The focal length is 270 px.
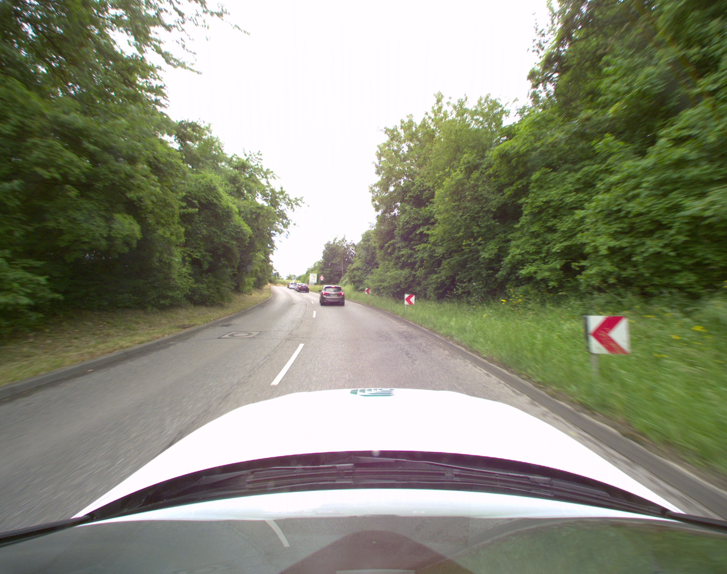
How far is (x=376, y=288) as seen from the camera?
21.0 metres

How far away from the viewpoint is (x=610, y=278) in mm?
6241

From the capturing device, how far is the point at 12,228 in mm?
5626

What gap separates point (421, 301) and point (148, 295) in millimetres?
12922

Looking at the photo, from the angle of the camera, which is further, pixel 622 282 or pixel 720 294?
pixel 622 282

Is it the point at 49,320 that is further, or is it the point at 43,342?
the point at 49,320

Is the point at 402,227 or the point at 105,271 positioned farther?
the point at 402,227

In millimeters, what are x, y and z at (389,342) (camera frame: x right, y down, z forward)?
(570, 1528, 7424)

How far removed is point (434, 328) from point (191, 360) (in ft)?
20.3

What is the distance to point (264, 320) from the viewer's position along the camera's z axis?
1172 centimetres

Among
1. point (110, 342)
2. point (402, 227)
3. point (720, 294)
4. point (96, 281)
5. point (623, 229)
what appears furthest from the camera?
point (402, 227)

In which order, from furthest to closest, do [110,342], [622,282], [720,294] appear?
[110,342] > [622,282] > [720,294]

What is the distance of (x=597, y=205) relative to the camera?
5854 mm

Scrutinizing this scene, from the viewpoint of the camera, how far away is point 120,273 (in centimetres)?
952

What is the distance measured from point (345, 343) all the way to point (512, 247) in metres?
5.94

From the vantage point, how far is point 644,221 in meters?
5.01

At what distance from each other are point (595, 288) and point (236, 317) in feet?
42.8

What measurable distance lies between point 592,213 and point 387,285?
1291cm

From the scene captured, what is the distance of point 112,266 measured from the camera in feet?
30.7

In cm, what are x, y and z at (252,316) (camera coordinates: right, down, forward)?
(-561, 147, 1309)

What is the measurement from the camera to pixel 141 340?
6.71 metres

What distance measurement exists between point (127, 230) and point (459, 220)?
1008 centimetres

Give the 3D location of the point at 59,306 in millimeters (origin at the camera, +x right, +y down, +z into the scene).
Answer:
(-8354, 567, 7342)
